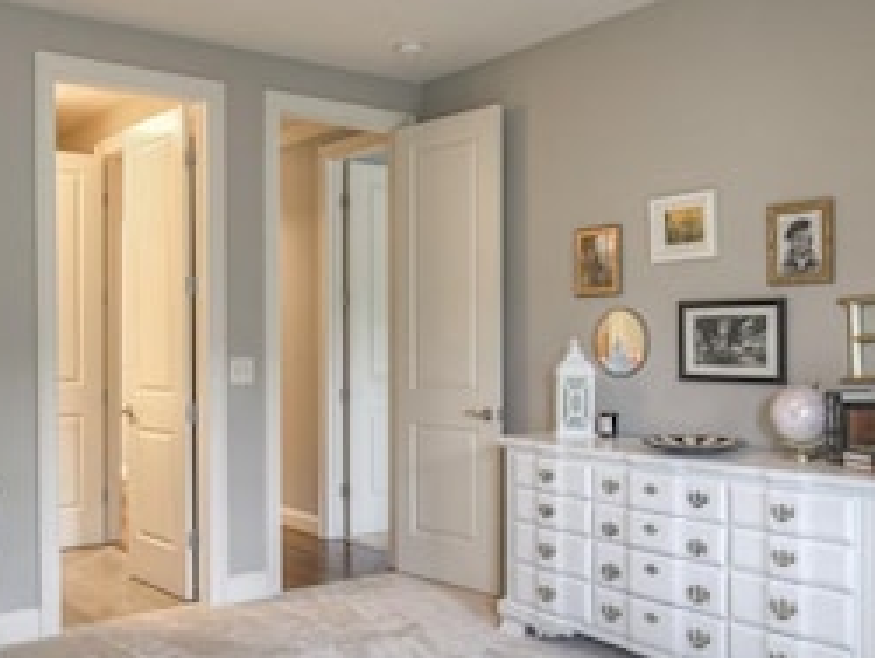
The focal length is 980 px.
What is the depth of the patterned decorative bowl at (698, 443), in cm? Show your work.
Edge pixels: (646, 444), (743, 444)
True span: about 36.2 cm
Span in pixels = 743 - 646 = 97 px
Distance = focal length * true span / span in pixels = 980 * 36.2 / 97 = 365.7 cm
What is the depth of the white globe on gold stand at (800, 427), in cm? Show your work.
Edge pixels: (800, 383), (800, 462)
True span: about 27.3 cm
Span in pixels = 462 - 383 = 79 px
Distance = focal length * true span / span in pixels = 980 * 27.3 / 79 = 338.7 cm
